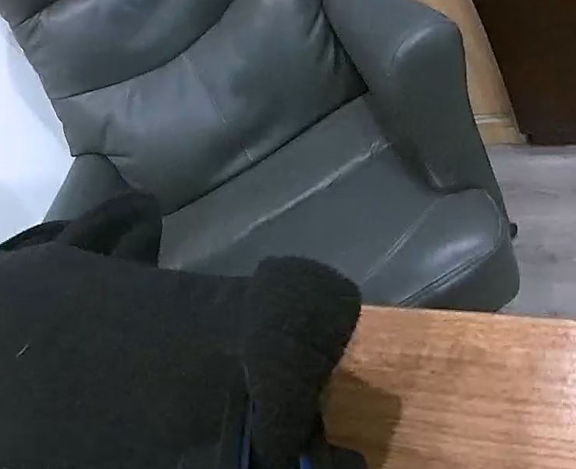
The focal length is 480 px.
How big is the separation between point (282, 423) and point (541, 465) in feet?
0.188

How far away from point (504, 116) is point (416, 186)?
583 millimetres

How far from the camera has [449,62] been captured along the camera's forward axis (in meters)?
0.413

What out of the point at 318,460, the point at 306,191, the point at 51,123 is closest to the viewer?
the point at 318,460

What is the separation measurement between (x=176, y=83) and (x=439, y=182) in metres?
0.462

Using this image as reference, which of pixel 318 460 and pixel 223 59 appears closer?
pixel 318 460

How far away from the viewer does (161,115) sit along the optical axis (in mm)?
769

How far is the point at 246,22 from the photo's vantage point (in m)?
0.706

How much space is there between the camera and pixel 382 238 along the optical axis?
55.2cm

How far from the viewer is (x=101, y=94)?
791mm

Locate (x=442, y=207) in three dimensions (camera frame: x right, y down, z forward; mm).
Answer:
(177, -33, 530)

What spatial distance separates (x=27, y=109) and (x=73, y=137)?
0.726ft

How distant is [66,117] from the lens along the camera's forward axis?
823mm

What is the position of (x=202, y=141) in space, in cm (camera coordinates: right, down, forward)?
(-13.8, -15.4, 76.8)

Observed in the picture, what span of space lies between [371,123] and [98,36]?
47.7 cm

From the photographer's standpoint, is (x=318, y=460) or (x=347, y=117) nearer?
(x=318, y=460)

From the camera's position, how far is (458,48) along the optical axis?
1.345ft

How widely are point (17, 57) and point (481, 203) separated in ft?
3.242

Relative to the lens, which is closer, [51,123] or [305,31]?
[305,31]

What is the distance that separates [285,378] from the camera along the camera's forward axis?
9.8 cm

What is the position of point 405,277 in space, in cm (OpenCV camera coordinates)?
(12.8, 4.6, 51.1)

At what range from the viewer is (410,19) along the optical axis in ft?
1.359

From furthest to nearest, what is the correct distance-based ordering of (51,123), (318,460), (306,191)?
(51,123) > (306,191) > (318,460)
